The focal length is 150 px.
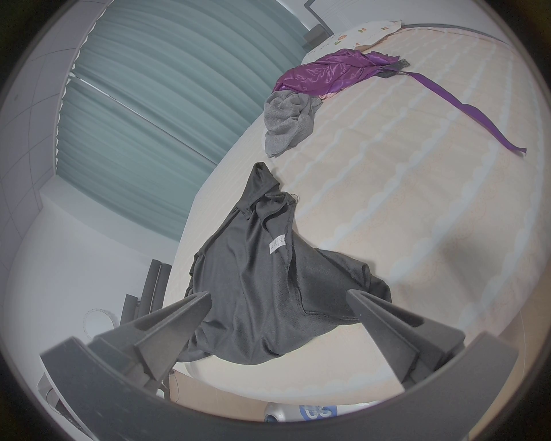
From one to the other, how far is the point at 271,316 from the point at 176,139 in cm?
180.5

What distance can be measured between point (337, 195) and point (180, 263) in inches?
32.41

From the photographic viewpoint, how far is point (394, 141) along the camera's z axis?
16.1cm

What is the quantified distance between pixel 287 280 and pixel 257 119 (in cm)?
122.7

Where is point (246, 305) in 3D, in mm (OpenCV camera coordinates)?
(-46, 138, 222)

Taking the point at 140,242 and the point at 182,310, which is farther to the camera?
the point at 140,242

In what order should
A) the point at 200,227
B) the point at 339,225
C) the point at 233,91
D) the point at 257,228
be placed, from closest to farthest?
the point at 339,225
the point at 257,228
the point at 200,227
the point at 233,91

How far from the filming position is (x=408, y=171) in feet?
0.443

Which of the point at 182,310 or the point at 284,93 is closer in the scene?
the point at 182,310

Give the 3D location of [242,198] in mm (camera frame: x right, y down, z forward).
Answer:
(-85, -58, 383)

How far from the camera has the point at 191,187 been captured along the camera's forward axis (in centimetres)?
171.8

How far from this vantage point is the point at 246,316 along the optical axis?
213 mm

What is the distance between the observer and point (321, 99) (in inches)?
14.71

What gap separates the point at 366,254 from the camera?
0.142 meters

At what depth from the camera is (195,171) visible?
5.190 ft

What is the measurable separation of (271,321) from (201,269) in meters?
0.349

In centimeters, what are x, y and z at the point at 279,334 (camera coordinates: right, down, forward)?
(0.5, 12.7, 14.2)

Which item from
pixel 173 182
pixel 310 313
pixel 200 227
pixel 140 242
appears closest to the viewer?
pixel 310 313

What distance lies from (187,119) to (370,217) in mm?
1730

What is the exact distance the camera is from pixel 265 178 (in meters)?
0.308

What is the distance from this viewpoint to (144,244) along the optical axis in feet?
6.084

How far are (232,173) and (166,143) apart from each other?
1283 mm

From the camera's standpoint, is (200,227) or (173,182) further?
(173,182)
